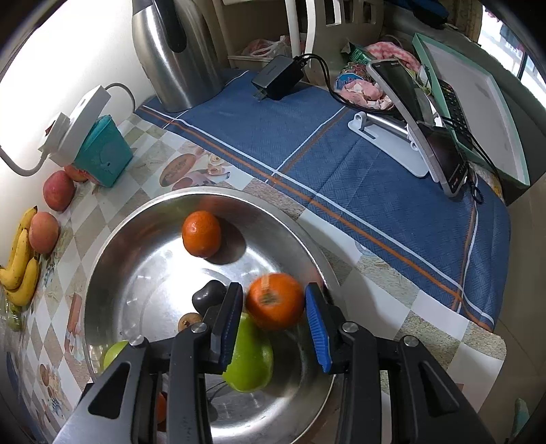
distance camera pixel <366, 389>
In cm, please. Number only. 4.6
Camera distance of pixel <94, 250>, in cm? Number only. 19.0
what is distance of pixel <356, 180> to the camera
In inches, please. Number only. 7.3
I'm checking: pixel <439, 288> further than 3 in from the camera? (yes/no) Yes
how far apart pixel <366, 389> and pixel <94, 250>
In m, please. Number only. 0.290
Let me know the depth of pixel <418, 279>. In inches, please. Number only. 5.5
